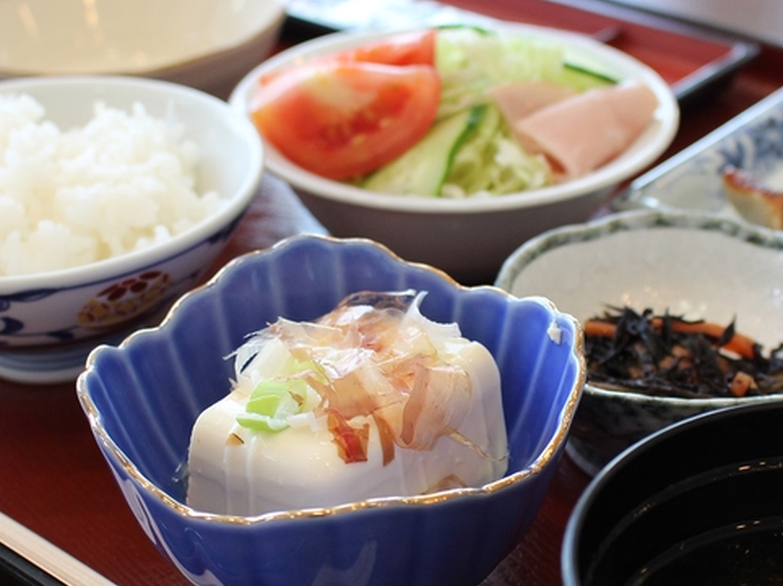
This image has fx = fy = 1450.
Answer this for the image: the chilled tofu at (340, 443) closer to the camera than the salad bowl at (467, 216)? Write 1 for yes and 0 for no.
1

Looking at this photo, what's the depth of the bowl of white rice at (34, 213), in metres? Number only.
0.412

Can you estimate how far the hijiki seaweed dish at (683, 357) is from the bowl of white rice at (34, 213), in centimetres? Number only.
18.7

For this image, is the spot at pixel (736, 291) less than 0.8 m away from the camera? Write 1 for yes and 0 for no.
1

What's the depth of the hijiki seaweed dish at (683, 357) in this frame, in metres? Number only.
0.400

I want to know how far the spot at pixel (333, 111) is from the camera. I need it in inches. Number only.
17.9

